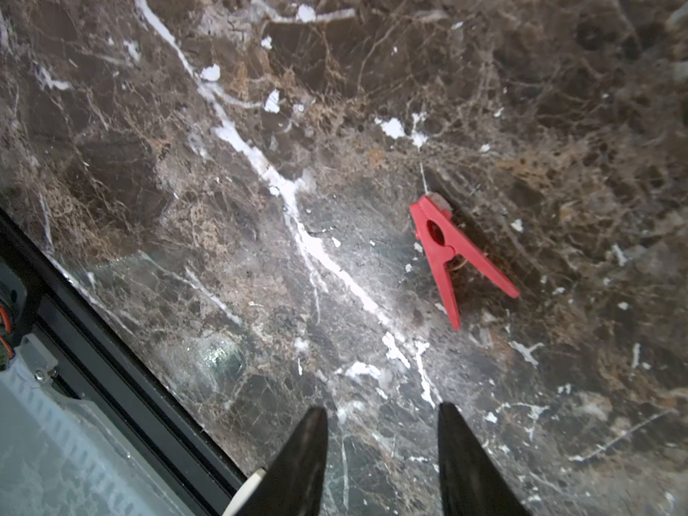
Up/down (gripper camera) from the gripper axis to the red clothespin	Up.
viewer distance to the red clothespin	12 cm.
